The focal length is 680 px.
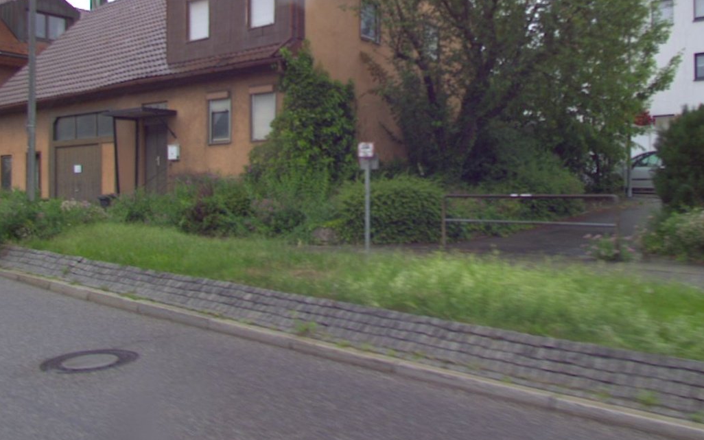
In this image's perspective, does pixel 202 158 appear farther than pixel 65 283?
Yes

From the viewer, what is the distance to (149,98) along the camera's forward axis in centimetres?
1918

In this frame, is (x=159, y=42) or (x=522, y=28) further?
(x=159, y=42)

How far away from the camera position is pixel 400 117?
17594mm

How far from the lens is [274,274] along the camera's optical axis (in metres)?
8.37

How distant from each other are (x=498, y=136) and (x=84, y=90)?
12.3 m

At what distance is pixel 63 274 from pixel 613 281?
302 inches

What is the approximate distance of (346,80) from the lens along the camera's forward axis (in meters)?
17.1

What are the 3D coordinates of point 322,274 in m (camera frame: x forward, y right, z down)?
(8.75, -0.38, 0.66)

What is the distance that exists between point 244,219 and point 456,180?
208 inches

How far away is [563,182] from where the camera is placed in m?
17.3

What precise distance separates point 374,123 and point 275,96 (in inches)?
119

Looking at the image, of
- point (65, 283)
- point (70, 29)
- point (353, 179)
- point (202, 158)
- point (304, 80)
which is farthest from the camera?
point (70, 29)

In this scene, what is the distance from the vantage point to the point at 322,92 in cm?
1601

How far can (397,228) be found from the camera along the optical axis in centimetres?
1328

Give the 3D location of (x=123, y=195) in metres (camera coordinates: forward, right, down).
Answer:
(19.56, -6.49, -0.69)

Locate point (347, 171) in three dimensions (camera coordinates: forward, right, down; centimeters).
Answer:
(1610, -11, -112)

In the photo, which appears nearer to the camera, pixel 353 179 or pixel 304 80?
pixel 304 80

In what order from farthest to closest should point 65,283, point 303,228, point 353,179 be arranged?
point 353,179 > point 303,228 > point 65,283

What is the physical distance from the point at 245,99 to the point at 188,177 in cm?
290

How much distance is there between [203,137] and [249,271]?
1054cm

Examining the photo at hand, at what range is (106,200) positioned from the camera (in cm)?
1966

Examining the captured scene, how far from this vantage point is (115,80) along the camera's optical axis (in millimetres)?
19790
